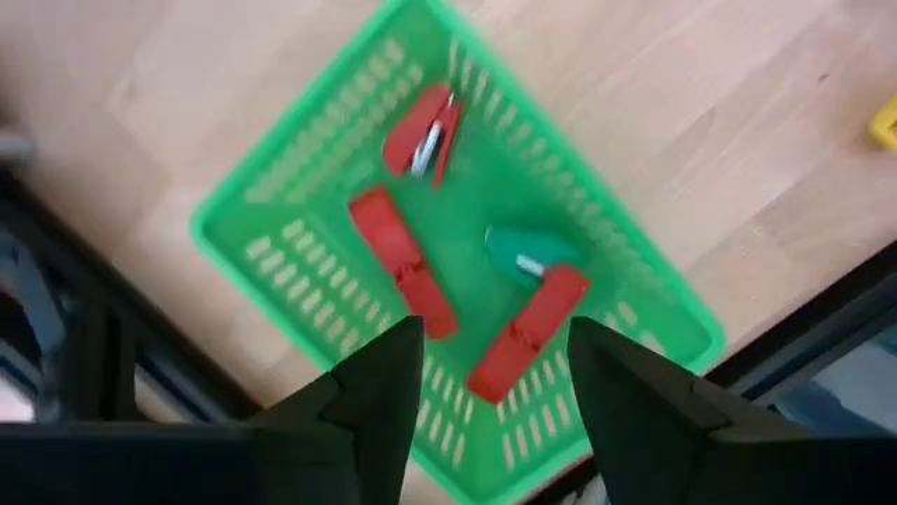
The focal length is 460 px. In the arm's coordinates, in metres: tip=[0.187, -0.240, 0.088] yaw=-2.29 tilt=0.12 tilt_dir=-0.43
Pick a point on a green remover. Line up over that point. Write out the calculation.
Green remover: at (526, 256)
Going straight down, the gripper lands at: (484, 252)
Offset right in the picture ≈ 0.017 m
Offset up in the picture ≈ 0.000 m
Picture right, in the arm's axes = (cos(yaw), sin(yaw)) = (cos(-2.29), sin(-2.29)) = (-0.659, -0.752)
Picture up, in the arm's axes = (-sin(yaw), cos(yaw)) = (0.752, -0.659)
Move = offset right · picture right + offset up · picture up = 0.017 · (-0.659, -0.752) + 0.000 · (0.752, -0.659) = (-0.011, -0.013) m
Goal = tip + move = (0.187, -0.240) + (-0.011, -0.013) = (0.176, -0.253) m
Length of the move = √((-0.011)² + (-0.013)²) = 0.017 m
Lined up before moving (within 0.02 m)? 0.017 < 0.02, so yes
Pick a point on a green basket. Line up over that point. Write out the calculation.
Green basket: at (288, 246)
Going straight down, the gripper lands at: (484, 252)
Offset right in the picture ≈ -0.081 m
Offset up in the picture ≈ 0.006 m
Picture right, in the arm's axes = (cos(yaw), sin(yaw)) = (cos(-2.29), sin(-2.29)) = (-0.659, -0.752)
Picture up, in the arm's axes = (-sin(yaw), cos(yaw)) = (0.752, -0.659)
Move = offset right · picture right + offset up · picture up = -0.081 · (-0.659, -0.752) + 0.006 · (0.752, -0.659) = (0.058, 0.057) m
Goal = tip + move = (0.187, -0.240) + (0.058, 0.057) = (0.245, -0.183) m
Length of the move = √(0.058² + 0.057²) = 0.081 m
Lined up before moving (within 0.02 m)? 0.081 ≥ 0.02, so no
